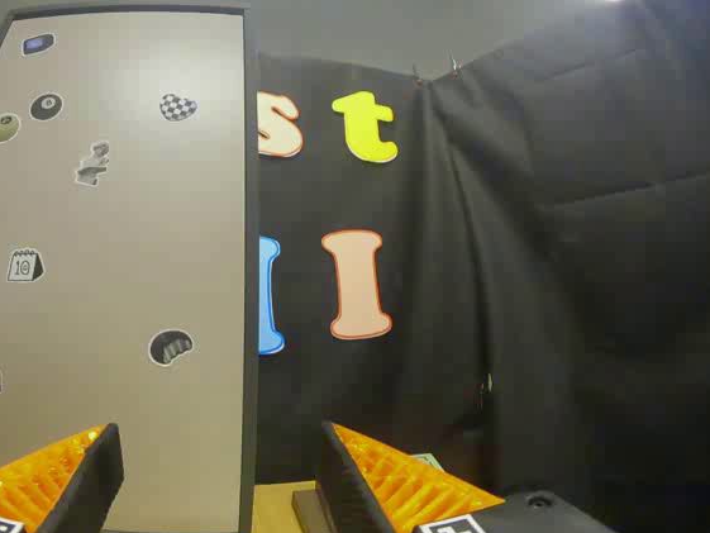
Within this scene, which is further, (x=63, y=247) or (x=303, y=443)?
(x=303, y=443)

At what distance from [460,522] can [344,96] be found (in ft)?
4.046

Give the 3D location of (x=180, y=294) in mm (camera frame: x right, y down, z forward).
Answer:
(-177, 33, 386)

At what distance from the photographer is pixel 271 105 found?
42.32 inches

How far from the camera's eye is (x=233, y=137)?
429 mm

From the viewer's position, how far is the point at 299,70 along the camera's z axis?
3.718 feet

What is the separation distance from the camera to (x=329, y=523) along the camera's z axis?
0.543 meters

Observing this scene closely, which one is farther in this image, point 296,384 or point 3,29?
point 296,384

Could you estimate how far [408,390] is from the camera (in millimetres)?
991

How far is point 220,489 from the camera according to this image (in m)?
0.375

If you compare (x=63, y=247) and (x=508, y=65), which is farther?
(x=508, y=65)

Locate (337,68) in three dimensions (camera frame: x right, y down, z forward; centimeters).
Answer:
(-1.1, -70.3, 115.8)

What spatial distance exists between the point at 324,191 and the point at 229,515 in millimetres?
884

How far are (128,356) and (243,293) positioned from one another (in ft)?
0.472

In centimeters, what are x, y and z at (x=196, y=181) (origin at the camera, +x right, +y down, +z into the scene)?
(-16.8, -10.6, 40.7)

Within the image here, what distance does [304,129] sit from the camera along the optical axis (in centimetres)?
108.9

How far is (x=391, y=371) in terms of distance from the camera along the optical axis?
1006 millimetres

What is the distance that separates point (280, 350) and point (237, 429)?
0.559 metres

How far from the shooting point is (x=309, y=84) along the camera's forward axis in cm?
112.7

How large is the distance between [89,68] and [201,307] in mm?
376

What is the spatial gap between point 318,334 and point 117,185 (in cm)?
70.0
